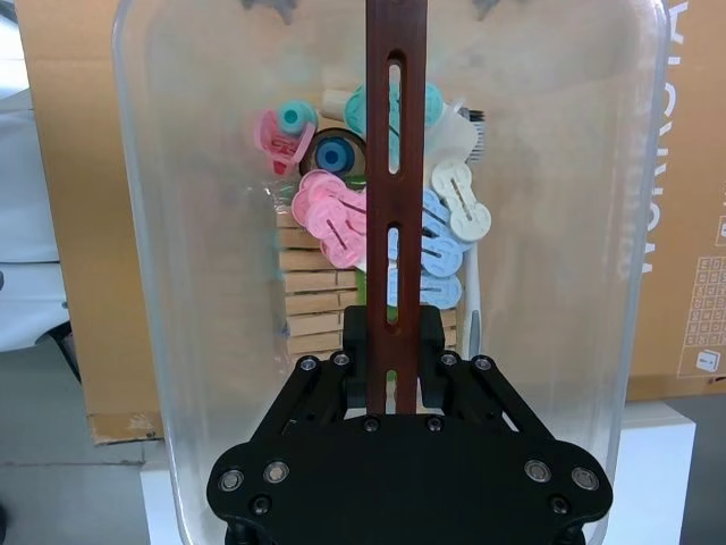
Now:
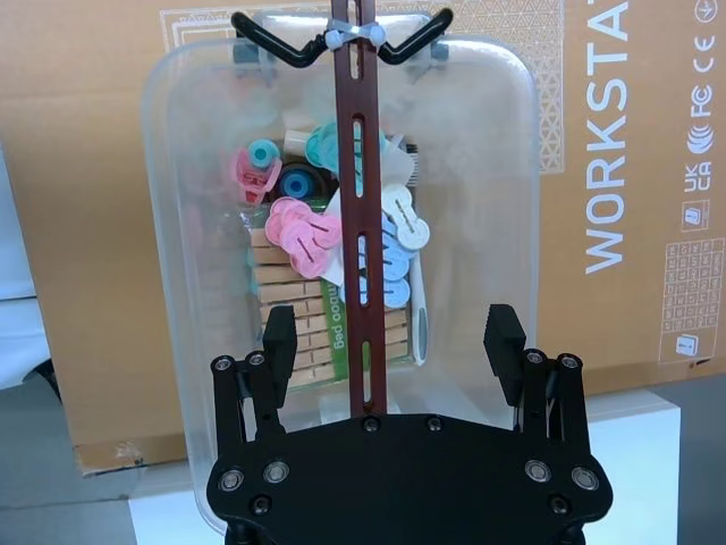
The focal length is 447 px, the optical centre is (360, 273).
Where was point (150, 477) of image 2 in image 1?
[160, 451]
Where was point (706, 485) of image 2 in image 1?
[699, 495]
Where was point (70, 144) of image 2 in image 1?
[103, 112]
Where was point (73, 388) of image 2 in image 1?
[90, 358]
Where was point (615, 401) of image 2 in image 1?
[629, 411]
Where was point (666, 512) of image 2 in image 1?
[670, 525]
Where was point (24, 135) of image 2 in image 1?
[57, 99]
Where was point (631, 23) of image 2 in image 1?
[688, 24]
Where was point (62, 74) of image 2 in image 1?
[99, 38]
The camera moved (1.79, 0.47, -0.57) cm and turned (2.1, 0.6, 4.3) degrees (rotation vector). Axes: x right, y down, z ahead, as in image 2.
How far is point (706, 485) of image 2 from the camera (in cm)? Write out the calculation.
Match in image 1: (699, 495)
Lens distortion: small
With the camera's turn undone = (699, 495) rotated by (-2.1, -0.6, -4.3) degrees = (714, 488)
Disparity in x = 714 - 706 = 8 px, too small to triangulate
Estimated depth ≈ 112.5 cm
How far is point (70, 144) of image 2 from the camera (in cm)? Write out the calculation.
Match in image 1: (103, 112)
Lens distortion: small
With the camera's turn undone = (103, 112) rotated by (-2.1, -0.6, -4.3) degrees = (89, 149)
Disparity in x = 89 - 70 = 19 px
Pixels from centre = 89 - 360 = -271 px
Depth = (focal length × move right - pixels from centre × move ahead) / disparity = (447 × 1.79 - (-271) × (-0.57)) / 19 = (800.13 - 154.47) / 19 = 645.66 / 19 = 34.0 cm
